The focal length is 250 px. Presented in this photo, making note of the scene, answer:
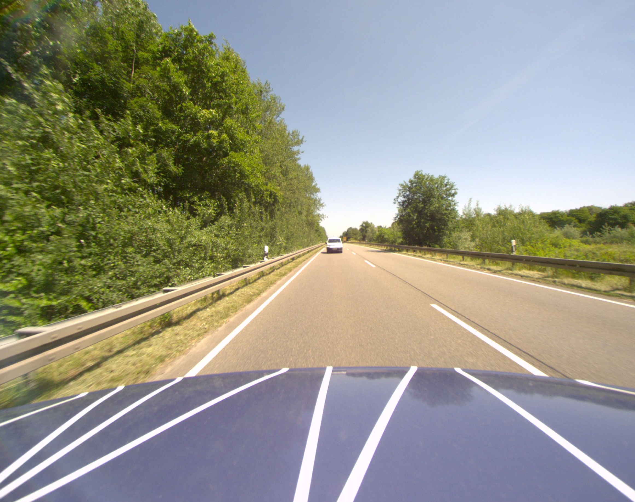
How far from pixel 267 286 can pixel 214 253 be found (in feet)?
8.41

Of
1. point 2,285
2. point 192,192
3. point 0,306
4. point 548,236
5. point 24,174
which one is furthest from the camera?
point 548,236

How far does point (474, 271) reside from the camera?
1117cm

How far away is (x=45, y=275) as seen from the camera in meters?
4.79

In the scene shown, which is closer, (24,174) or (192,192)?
(24,174)

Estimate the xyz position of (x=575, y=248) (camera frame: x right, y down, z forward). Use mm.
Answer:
(24811, -239, 22603)

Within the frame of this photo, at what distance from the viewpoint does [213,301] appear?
6.38 meters

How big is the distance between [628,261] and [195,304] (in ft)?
96.3

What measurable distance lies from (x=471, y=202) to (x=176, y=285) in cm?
4448

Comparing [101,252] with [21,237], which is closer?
[21,237]

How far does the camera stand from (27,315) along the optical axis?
14.4 feet

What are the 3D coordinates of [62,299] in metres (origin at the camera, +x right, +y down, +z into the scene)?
(-4.74, 0.90, 4.97)

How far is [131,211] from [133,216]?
9.6 inches

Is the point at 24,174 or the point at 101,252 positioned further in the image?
the point at 101,252

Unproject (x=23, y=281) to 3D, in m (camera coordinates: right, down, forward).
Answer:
(-4.55, 0.46, 4.16)

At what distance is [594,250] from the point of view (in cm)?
2111

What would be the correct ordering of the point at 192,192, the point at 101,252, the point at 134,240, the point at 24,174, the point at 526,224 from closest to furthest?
1. the point at 24,174
2. the point at 101,252
3. the point at 134,240
4. the point at 192,192
5. the point at 526,224

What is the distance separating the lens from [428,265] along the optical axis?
1418 centimetres

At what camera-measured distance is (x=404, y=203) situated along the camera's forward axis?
28.5m

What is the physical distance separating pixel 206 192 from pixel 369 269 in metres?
9.58

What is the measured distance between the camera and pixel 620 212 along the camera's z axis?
72.1 metres

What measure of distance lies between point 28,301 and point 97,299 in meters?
1.21

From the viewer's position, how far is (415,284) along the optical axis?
28.2ft
